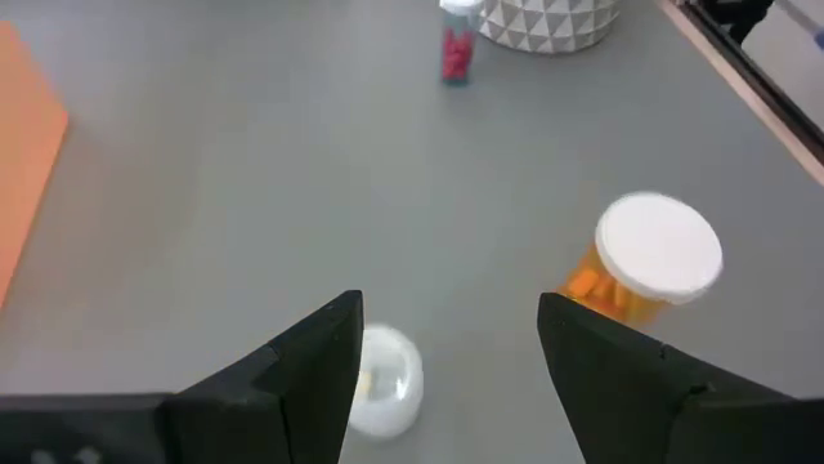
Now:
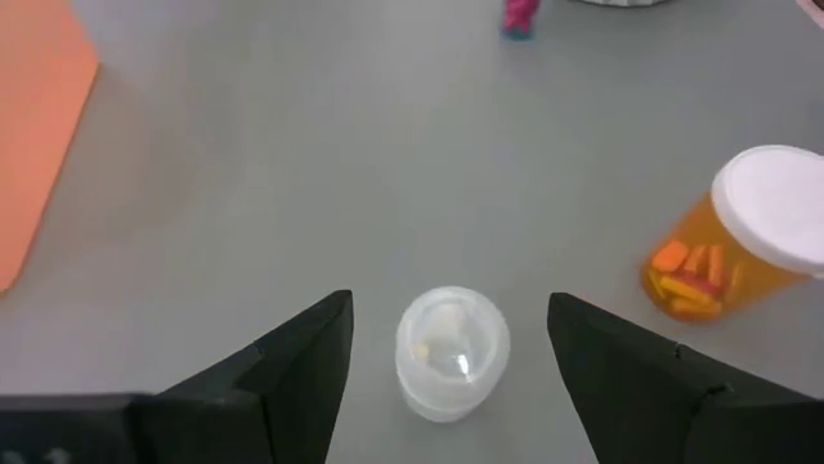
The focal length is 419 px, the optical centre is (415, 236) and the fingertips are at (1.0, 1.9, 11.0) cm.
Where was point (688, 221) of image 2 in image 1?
[589, 255]
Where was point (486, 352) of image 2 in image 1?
[405, 376]
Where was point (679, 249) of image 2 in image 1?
[590, 276]
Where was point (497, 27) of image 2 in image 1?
[438, 75]
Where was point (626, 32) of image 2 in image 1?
[553, 78]
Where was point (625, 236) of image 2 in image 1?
[548, 264]
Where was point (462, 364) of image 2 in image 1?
[398, 385]
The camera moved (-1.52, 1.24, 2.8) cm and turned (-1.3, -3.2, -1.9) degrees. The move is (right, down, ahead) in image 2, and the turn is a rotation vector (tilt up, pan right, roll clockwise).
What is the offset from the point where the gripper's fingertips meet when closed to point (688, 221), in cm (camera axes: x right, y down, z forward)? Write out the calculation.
Match in image 1: (589, 255)
Lens distortion: small
Without the rotation = (589, 255) rotated by (1.3, 3.2, 1.9) degrees = (616, 252)
Shift in x = 616 - 688 = -72 px
Pixels from centre = 616 - 415 = 201 px
Depth = (focal length * move right - pixels from centre * move ahead) / shift = (419 * (-1.52) - 201 * 2.8) / (-72) = (-636.88 - 562.8) / (-72) = -1199.68 / (-72) = 16.7 cm
Right of the camera = (x - centre x) * depth / focal length = (688 - 415) * 16.7 / 419 = 10.9 cm
Down from the camera = (y - centre y) * depth / focal length = (221 - 236) * 16.7 / 419 = -0.6 cm
From the fingertips = (right, down, depth) - fingertips = (10.9, -0.6, 16.7) - (1.0, 1.9, 11.0) = (9.9, -2.5, 5.7) cm
Would closing now pinch that exact spot? no
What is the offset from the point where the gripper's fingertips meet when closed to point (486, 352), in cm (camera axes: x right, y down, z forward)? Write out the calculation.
Match in image 1: (405, 376)
Lens distortion: small
Without the rotation = (405, 376) rotated by (1.3, 3.2, 1.9) degrees = (424, 365)
Shift in x = 424 - 486 = -62 px
Pixels from centre = 424 - 415 = 9 px
Depth = (focal length * move right - pixels from centre * move ahead) / shift = (419 * (-1.52) - 9 * 2.8) / (-62) = (-636.88 - 25.2) / (-62) = -662.08 / (-62) = 10.7 cm
Right of the camera = (x - centre x) * depth / focal length = (486 - 415) * 10.7 / 419 = 1.8 cm
Down from the camera = (y - centre y) * depth / focal length = (352 - 236) * 10.7 / 419 = 3.0 cm
From the fingertips = (right, down, depth) - fingertips = (1.8, 3.0, 10.7) - (1.0, 1.9, 11.0) = (0.8, 1.1, -0.3) cm
Would closing now pinch that exact spot? yes
